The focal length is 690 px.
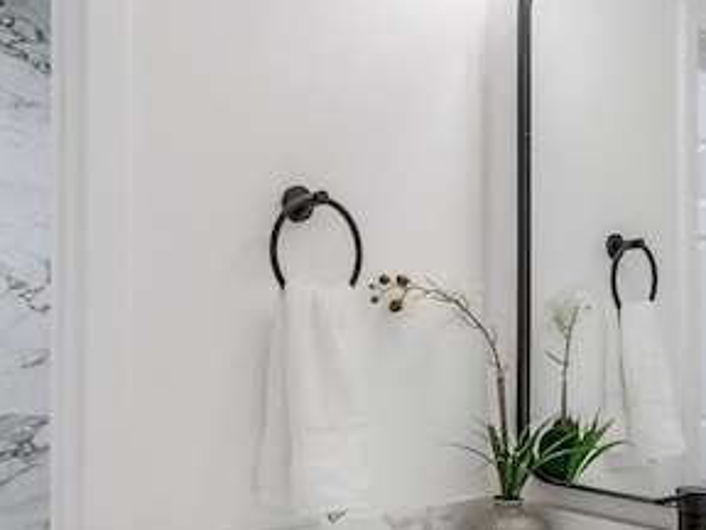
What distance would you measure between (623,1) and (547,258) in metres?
0.44

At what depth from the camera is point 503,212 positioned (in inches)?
54.9

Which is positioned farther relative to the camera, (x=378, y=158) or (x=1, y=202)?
(x=1, y=202)

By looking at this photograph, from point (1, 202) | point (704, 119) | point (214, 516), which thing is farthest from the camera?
point (1, 202)

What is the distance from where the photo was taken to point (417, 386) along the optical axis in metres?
1.24

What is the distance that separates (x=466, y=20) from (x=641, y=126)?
0.40 metres

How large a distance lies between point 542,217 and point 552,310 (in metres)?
0.18

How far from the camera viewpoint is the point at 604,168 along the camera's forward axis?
4.18 ft

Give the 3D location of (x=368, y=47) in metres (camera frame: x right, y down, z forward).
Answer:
(0.02, -0.36, 1.25)

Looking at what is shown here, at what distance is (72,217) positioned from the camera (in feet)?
3.04

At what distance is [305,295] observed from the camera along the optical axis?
104cm

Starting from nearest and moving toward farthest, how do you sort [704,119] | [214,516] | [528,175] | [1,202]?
[214,516]
[704,119]
[528,175]
[1,202]

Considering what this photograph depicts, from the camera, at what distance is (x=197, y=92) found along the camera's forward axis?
104cm

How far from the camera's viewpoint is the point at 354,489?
3.26 feet

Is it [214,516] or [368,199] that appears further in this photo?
[368,199]

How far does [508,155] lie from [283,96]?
0.49 meters

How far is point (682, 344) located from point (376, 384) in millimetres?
492

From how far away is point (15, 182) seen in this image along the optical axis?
92.0 inches

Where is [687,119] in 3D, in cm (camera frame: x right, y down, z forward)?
(52, -22, 116)

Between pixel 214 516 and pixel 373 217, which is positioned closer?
pixel 214 516

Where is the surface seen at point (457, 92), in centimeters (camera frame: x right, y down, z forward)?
(19, -32, 138)

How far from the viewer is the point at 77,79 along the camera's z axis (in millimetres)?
944

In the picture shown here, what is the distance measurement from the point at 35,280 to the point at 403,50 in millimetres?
1642
